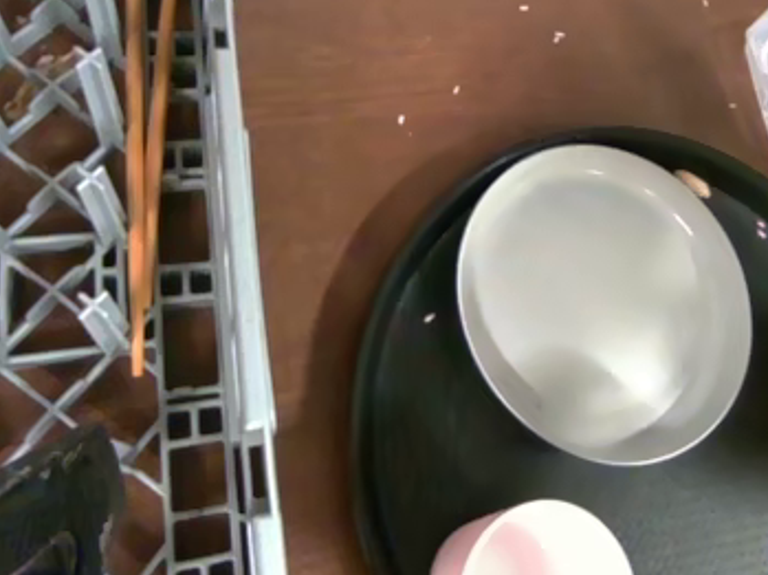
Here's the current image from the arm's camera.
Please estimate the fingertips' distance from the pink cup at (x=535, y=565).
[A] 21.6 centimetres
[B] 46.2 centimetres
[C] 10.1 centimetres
A
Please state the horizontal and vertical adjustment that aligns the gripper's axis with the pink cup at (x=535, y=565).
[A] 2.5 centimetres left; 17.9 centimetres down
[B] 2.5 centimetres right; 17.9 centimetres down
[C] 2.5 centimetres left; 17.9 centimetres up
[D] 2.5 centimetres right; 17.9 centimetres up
B
